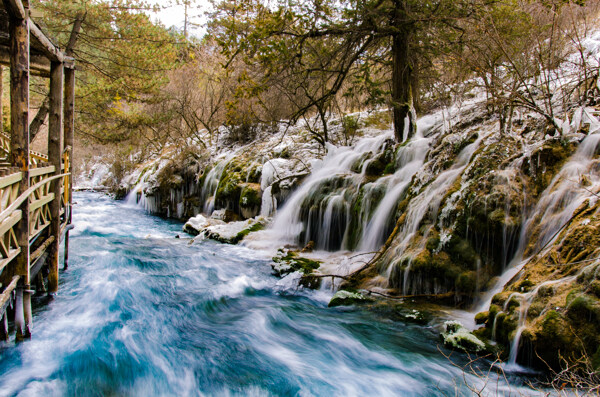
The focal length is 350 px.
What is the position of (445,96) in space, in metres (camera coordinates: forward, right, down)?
(9.39, 3.85, -2.70)

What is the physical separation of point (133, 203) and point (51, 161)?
14.3 meters

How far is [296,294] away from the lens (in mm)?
6035

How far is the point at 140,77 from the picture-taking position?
11.7m

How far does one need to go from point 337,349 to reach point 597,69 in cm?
602

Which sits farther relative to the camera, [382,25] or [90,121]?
[90,121]

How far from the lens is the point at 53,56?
17.3 feet

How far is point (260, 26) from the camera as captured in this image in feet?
22.1

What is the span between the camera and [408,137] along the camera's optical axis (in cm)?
899

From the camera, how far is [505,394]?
10.5ft

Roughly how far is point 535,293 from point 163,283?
584 cm

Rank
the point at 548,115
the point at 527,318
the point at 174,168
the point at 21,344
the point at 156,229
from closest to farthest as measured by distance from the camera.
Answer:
1. the point at 527,318
2. the point at 21,344
3. the point at 548,115
4. the point at 156,229
5. the point at 174,168

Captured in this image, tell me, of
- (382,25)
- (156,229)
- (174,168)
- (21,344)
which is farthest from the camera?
(174,168)

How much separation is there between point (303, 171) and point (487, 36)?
21.4 ft

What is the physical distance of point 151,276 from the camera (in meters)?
6.96

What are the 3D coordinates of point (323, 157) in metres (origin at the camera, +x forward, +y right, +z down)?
(12.06, 0.80, -1.39)

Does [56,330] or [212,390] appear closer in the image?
[212,390]

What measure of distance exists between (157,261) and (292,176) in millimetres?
4823

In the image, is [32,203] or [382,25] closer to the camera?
[32,203]

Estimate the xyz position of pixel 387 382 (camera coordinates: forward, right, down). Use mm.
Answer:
(3705, 914, 1922)

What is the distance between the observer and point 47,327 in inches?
181

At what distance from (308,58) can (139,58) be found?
566 centimetres

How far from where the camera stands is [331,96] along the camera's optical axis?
374 inches
